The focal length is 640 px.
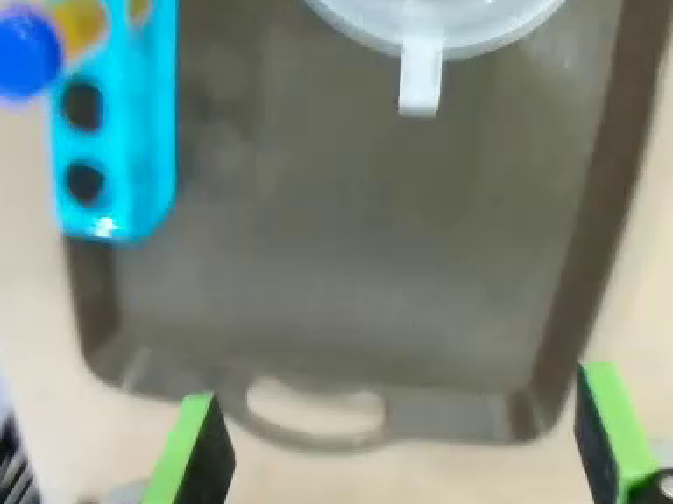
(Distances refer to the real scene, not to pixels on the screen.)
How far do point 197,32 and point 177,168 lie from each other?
0.243ft

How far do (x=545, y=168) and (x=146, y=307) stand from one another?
241 millimetres

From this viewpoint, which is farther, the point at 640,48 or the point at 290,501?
the point at 290,501

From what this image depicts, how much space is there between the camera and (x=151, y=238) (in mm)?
349

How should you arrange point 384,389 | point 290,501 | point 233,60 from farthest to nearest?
point 290,501 > point 384,389 > point 233,60

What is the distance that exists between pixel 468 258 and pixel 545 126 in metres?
0.081

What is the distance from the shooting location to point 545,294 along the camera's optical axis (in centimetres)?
33.8

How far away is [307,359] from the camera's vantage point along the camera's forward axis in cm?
37.6

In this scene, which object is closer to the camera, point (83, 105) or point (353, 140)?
point (83, 105)

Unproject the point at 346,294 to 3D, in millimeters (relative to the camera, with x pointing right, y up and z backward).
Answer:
(5, -24, -352)

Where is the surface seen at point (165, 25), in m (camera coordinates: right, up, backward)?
(-0.079, 0.104, -0.274)

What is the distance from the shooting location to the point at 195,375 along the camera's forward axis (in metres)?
0.383

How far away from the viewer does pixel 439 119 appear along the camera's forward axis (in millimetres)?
298

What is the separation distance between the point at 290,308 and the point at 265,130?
0.346 feet

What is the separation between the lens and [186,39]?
29.1cm

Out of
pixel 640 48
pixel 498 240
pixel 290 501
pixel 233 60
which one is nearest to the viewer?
pixel 640 48

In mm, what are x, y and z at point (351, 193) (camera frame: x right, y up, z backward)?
(8, 30, -321)

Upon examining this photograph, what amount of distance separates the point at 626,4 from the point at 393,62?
115 millimetres

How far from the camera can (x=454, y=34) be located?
0.176 metres

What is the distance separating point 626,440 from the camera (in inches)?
3.96

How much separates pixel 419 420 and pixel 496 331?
2.85 inches

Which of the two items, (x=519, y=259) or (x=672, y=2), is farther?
(x=519, y=259)

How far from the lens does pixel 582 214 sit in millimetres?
311
